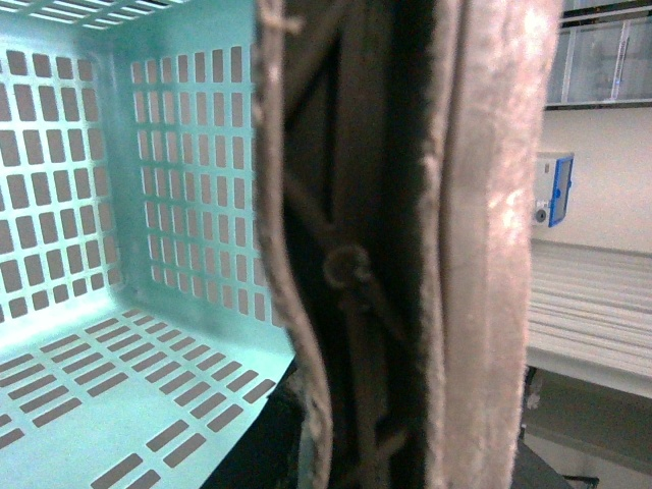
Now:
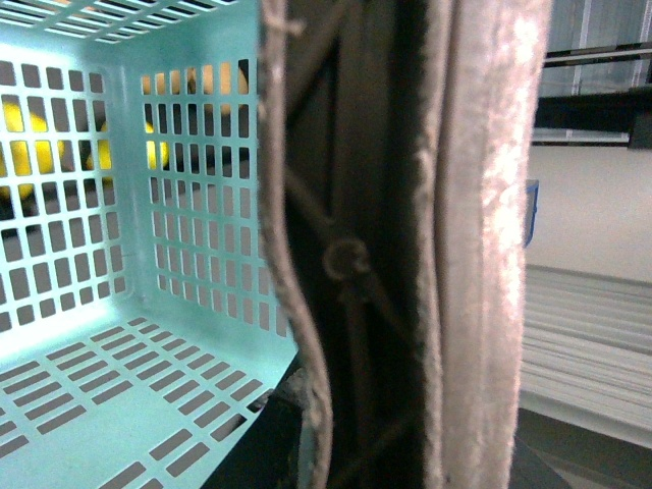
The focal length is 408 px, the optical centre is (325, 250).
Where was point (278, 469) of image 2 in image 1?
on the gripper
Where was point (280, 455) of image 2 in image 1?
on the gripper
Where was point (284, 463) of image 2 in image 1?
on the gripper
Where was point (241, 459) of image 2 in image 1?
on the gripper
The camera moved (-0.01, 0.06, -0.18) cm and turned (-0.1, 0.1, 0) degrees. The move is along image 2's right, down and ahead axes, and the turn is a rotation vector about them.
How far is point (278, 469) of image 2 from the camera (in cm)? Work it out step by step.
In image 1: it moves with the camera, so can't triangulate
Depth by eye ≈ 5.7 cm
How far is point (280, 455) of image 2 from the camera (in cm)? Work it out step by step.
In image 1: it moves with the camera, so can't triangulate
Depth by eye ≈ 5.9 cm
